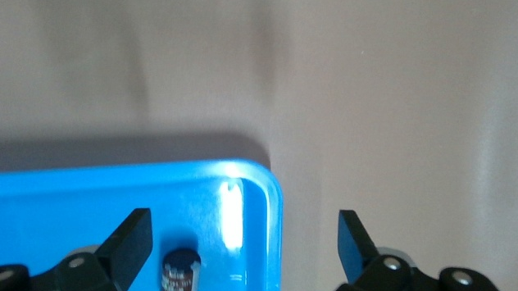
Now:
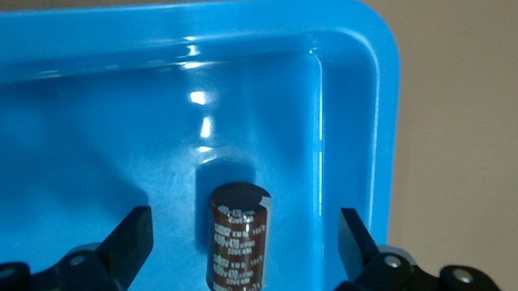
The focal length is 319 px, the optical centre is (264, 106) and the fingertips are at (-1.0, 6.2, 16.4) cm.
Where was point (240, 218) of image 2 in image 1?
[175, 274]
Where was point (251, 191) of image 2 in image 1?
[190, 256]
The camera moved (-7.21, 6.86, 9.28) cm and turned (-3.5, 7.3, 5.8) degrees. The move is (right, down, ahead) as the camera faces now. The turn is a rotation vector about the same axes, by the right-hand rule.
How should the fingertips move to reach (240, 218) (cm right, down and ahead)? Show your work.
In image 1: (175, 274)
Lens distortion: small
Corrected for the turn = (175, 274) rotated by (3.5, -7.3, -5.8) degrees = (150, 266)
Disparity in x = 150 - 240 = -90 px
Pixels from centre = 150 - 264 = -114 px
Depth = (focal length * move right - pixels from centre * move ahead) / disparity = (319 * (-7.21) - (-114) * 9.28) / (-90) = (-2299.99 - (-1057.92)) / (-90) = -1242.07 / (-90) = 13.8 cm
Right of the camera = (x - centre x) * depth / focal length = (240 - 264) * 13.8 / 319 = -1.0 cm
Down from the camera = (y - centre y) * depth / focal length = (218 - 106) * 13.8 / 319 = 4.8 cm
From the fingertips = (right, down, depth) - fingertips = (-1.0, 4.8, 13.8) - (-1.0, 6.2, 16.4) = (0.0, -1.4, -2.6) cm
Would closing now pinch that exact spot? maybe
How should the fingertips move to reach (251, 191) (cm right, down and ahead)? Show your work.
In image 1: (190, 256)
Lens distortion: small
Corrected for the turn = (190, 256) rotated by (3.5, -7.3, -5.8) degrees = (163, 246)
Disparity in x = 163 - 251 = -88 px
Pixels from centre = 163 - 264 = -101 px
Depth = (focal length * move right - pixels from centre * move ahead) / disparity = (319 * (-7.21) - (-101) * 9.28) / (-88) = (-2299.99 - (-937.28)) / (-88) = -1362.71 / (-88) = 15.5 cm
Right of the camera = (x - centre x) * depth / focal length = (251 - 264) * 15.5 / 319 = -0.6 cm
Down from the camera = (y - centre y) * depth / focal length = (191 - 106) * 15.5 / 319 = 4.1 cm
From the fingertips = (right, down, depth) - fingertips = (-0.6, 4.1, 15.5) - (-1.0, 6.2, 16.4) = (0.4, -2.1, -0.9) cm
Would closing now pinch that exact spot? no
